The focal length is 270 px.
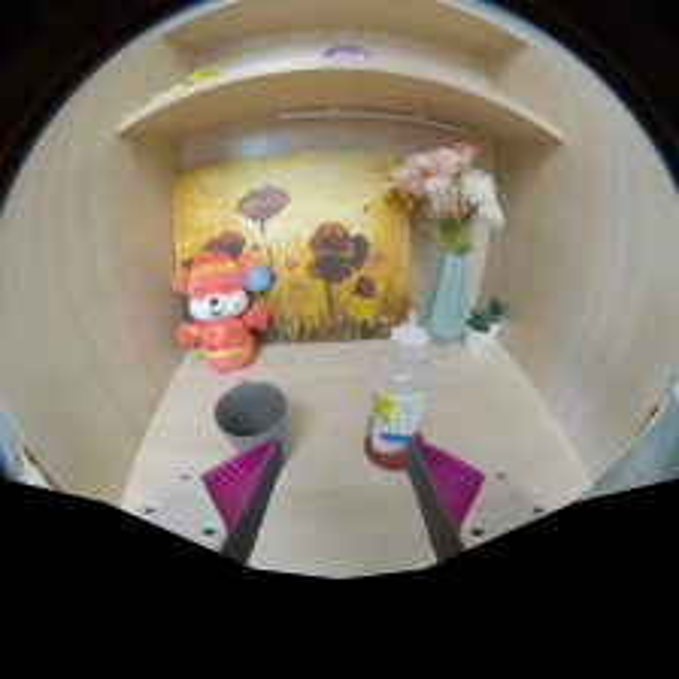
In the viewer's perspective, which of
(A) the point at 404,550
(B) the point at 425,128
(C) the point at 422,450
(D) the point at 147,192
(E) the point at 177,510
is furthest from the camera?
(B) the point at 425,128

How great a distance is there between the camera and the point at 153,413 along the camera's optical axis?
15.02 inches

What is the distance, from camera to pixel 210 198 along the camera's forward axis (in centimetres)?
43.9

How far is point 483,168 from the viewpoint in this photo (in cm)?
46.3

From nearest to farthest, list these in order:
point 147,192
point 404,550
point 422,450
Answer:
1. point 422,450
2. point 404,550
3. point 147,192

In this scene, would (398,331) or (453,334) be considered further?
(453,334)

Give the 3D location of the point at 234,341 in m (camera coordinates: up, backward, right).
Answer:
(-0.004, -0.458, -0.192)

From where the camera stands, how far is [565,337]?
34.4 cm

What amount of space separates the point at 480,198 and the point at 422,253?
0.825 ft

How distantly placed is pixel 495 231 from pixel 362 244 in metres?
0.352

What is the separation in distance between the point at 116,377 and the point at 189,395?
0.159 meters

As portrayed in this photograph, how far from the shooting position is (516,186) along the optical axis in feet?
1.330

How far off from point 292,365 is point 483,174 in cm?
51.9

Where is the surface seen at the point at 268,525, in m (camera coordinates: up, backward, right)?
(-0.225, -0.250, -0.087)

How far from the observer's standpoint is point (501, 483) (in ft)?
0.271

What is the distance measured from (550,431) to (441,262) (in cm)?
38.8

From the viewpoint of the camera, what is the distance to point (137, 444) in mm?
318

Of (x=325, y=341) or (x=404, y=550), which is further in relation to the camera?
(x=325, y=341)

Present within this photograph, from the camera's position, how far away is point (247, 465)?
0.113m

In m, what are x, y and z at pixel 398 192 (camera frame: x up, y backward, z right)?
(0.292, -0.464, 0.116)

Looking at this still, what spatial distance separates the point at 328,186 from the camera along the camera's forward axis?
0.452 m

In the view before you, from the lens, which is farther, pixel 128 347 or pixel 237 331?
pixel 237 331

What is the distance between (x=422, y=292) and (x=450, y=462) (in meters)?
0.575
